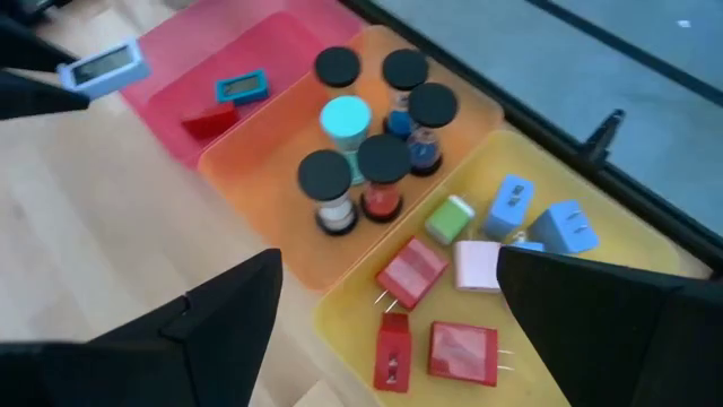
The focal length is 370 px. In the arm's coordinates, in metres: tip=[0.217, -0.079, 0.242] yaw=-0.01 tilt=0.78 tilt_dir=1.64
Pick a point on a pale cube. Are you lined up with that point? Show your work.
Pale cube: at (478, 266)
Where the gripper would land if it went straight down: (394, 328)
Error right in the picture: about 0.079 m
Error up in the picture: about 0.056 m
Picture right, in the arm's axes = (cos(yaw), sin(yaw)) = (cos(-0.01), sin(-0.01)) = (1.000, -0.010)
Picture up, in the arm's axes = (-sin(yaw), cos(yaw)) = (0.010, 1.000)
Move = error right * picture right + error up * picture up = 0.079 * (1.000, -0.010) + 0.056 * (0.010, 1.000) = (0.080, 0.055) m
Goal = tip + move = (0.217, -0.079) + (0.080, 0.055) = (0.297, -0.024) m
Length of the move = sqrt(0.080^2 + 0.055^2) = 0.097 m
Lined up (within 0.02 m)? 0.097 >= 0.02, so no
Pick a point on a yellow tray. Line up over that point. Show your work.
Yellow tray: at (338, 311)
Where the gripper would land if it went straight down: (394, 328)
Error right in the picture: about -0.053 m
Error up in the picture: about 0.020 m
Picture right, in the arm's axes = (cos(yaw), sin(yaw)) = (cos(-0.01), sin(-0.01)) = (1.000, -0.010)
Picture up, in the arm's axes = (-sin(yaw), cos(yaw)) = (0.010, 1.000)
Move = error right * picture right + error up * picture up = -0.053 * (1.000, -0.010) + 0.020 * (0.010, 1.000) = (-0.053, 0.021) m
Goal = tip + move = (0.217, -0.079) + (-0.053, 0.021) = (0.164, -0.058) m
Length of the move = sqrt((-0.053)^2 + 0.021^2) = 0.057 m
Lined up before moving (within 0.02 m)? 0.057 >= 0.02, so no
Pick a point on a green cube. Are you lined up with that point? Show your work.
Green cube: at (449, 217)
Where the gripper would land if it went straight down: (394, 328)
Error right in the picture: about 0.056 m
Error up in the picture: about 0.103 m
Picture right, in the arm's axes = (cos(yaw), sin(yaw)) = (cos(-0.01), sin(-0.01)) = (1.000, -0.010)
Picture up, in the arm's axes = (-sin(yaw), cos(yaw)) = (0.010, 1.000)
Move = error right * picture right + error up * picture up = 0.056 * (1.000, -0.010) + 0.103 * (0.010, 1.000) = (0.057, 0.102) m
Goal = tip + move = (0.217, -0.079) + (0.057, 0.102) = (0.274, 0.023) m
Length of the move = sqrt(0.057^2 + 0.102^2) = 0.117 m
Lined up (within 0.02 m)? 0.117 >= 0.02, so no
